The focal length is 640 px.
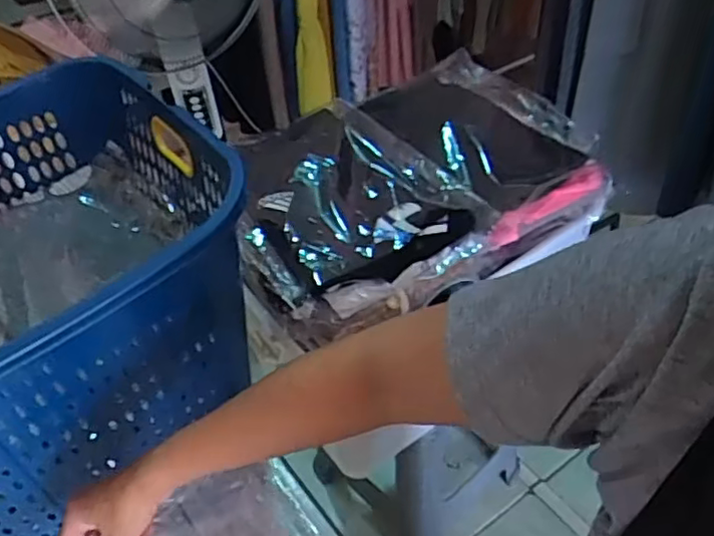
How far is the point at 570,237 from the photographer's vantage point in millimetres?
911

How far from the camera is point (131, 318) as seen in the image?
0.523m

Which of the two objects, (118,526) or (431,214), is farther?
(431,214)

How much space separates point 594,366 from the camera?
283mm

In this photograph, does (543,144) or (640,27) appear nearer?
(543,144)

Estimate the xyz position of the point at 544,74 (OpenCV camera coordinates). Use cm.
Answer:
(39.1, -40.3, 134.0)

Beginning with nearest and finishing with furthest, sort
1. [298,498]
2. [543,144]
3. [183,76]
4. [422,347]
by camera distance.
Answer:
[422,347] → [298,498] → [543,144] → [183,76]

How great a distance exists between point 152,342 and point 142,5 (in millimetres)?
1098

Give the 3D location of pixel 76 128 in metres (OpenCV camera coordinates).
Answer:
(-0.376, -0.187, 0.861)

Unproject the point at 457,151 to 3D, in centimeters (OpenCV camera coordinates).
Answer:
(13.5, -15.7, 86.1)

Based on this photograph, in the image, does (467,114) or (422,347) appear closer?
(422,347)

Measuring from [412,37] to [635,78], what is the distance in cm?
119.8

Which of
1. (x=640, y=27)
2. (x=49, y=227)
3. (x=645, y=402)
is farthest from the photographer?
(x=640, y=27)

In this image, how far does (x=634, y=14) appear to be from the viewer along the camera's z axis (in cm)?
114.5

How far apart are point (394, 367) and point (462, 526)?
39.55 inches

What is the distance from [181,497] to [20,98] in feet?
1.686

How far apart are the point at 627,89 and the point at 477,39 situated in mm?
1426

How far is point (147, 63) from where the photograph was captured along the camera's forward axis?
1465mm

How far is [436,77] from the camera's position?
3.367ft

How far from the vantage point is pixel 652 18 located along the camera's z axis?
1.149 m

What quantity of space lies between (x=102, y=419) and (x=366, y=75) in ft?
5.709

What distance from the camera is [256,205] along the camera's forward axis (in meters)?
0.805

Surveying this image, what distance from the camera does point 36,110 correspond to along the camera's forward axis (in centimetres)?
79.4
